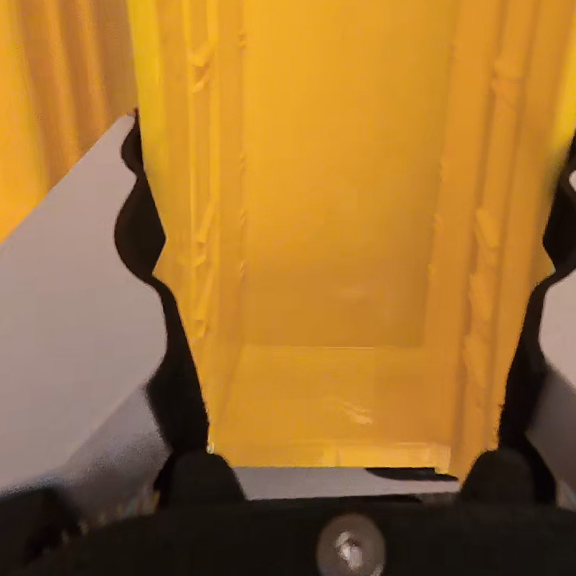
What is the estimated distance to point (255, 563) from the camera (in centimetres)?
5.7

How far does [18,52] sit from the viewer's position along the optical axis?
196 millimetres

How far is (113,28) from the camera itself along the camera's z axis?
0.283 meters

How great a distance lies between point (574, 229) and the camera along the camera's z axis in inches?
3.59

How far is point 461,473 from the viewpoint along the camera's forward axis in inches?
7.94

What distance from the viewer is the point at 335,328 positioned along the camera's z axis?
0.252m

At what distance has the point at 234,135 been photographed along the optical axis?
0.195 metres
